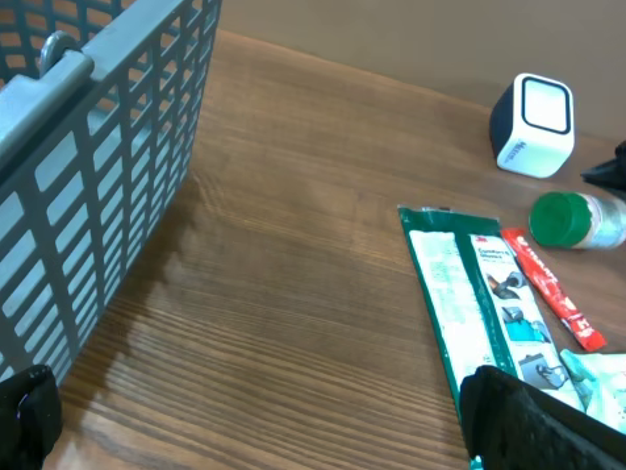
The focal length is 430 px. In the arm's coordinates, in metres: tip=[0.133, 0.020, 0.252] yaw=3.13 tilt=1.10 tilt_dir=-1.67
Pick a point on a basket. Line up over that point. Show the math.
Basket: pixel (21, 123)
Where the gripper would land: below the image
Error right in the image ≈ -0.076 m
Error up in the image ≈ 0.076 m
Image right, in the arm's axes = (cos(yaw), sin(yaw)) = (cos(3.13), sin(3.13)) = (-1.000, 0.012)
Image up, in the arm's axes = (-sin(yaw), cos(yaw)) = (-0.012, -1.000)
Move = error right × image right + error up × image up = -0.076 × (-1.000, 0.012) + 0.076 × (-0.012, -1.000) = (0.075, -0.077) m
New position = tip + move = (0.133, 0.020) + (0.075, -0.077) = (0.208, -0.057) m
Distance to move = √(0.075² + (-0.077)²) = 0.107 m
Lined up before moving (within 0.02 m)? 0.107 ≥ 0.02, so no
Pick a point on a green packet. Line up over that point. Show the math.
Green packet: pixel (489, 327)
Where the gripper would land: below the image
Error right in the image ≈ 0.275 m
Error up in the image ≈ 0.152 m
Image right, in the arm's axes = (cos(yaw), sin(yaw)) = (cos(3.13), sin(3.13)) = (-1.000, 0.012)
Image up, in the arm's axes = (-sin(yaw), cos(yaw)) = (-0.012, -1.000)
Move = error right × image right + error up × image up = 0.275 × (-1.000, 0.012) + 0.152 × (-0.012, -1.000) = (-0.277, -0.149) m
New position = tip + move = (0.133, 0.020) + (-0.277, -0.149) = (-0.144, -0.129) m
Distance to move = √((-0.277)² + (-0.149)²) = 0.315 m
Lined up before moving (within 0.02 m)? 0.315 ≥ 0.02, so no
